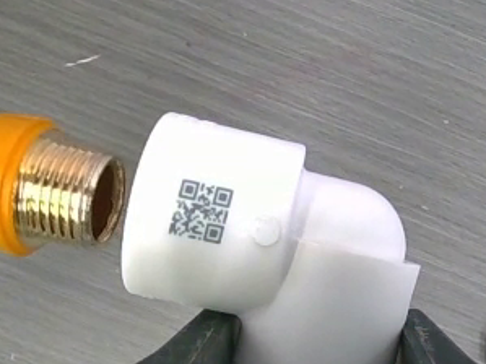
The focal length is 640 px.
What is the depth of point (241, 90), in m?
0.438
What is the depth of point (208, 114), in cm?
43.4
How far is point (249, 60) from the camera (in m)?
0.440
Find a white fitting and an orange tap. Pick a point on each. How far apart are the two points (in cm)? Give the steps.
White fitting: pixel (262, 239), depth ≈ 11.6 cm
Orange tap: pixel (23, 187), depth ≈ 11.7 cm
Gap across the image ≈ 4.5 cm
Depth gap = 11.7 - 11.6 = 0.1 cm
Total distance = √(gap across the image² + depth gap²) = √(4.5² + 0.1²) = 4.5 cm
